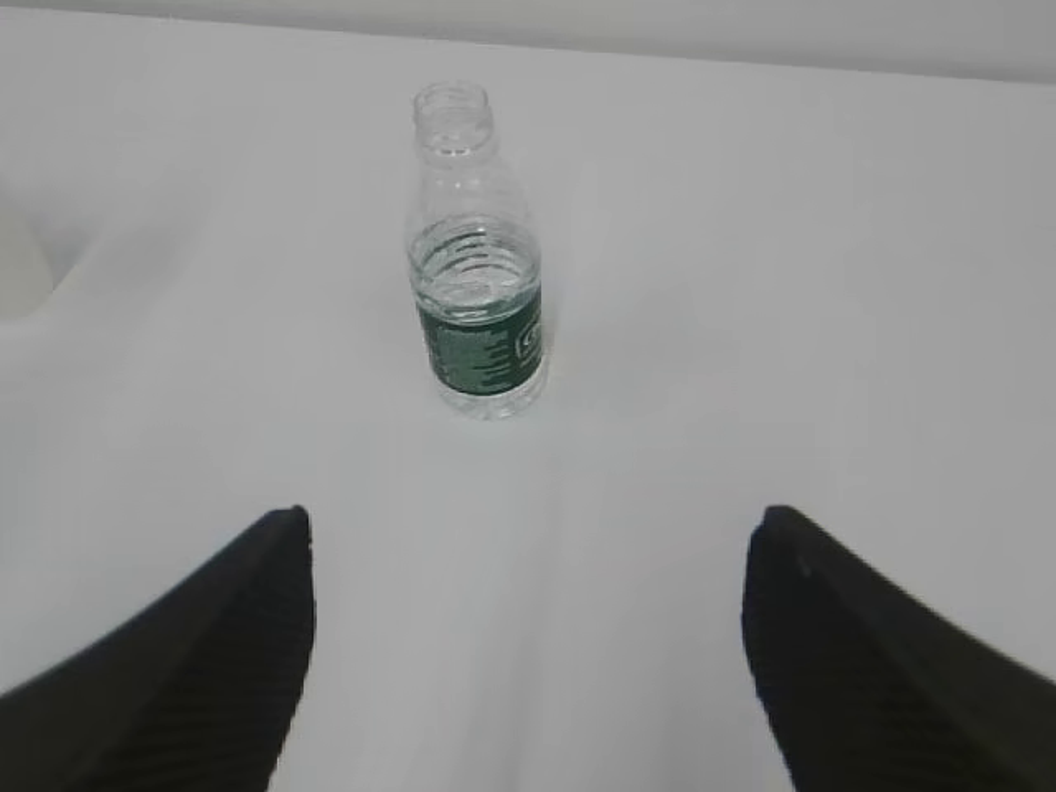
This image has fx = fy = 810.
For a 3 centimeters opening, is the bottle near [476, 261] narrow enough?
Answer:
Nope
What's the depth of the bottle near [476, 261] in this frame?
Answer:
34.6 centimeters
